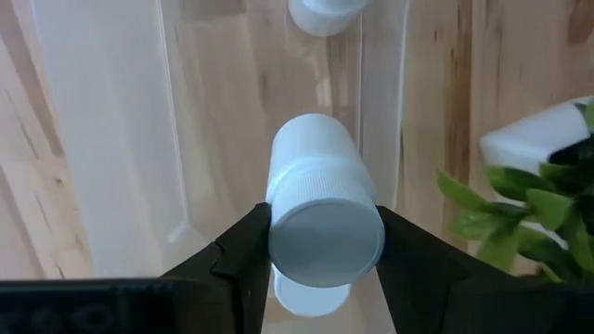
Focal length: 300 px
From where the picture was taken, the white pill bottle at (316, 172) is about 9.5 cm away.
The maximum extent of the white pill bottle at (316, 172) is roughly 9.2 cm.
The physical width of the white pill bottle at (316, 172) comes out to 3.1 cm.
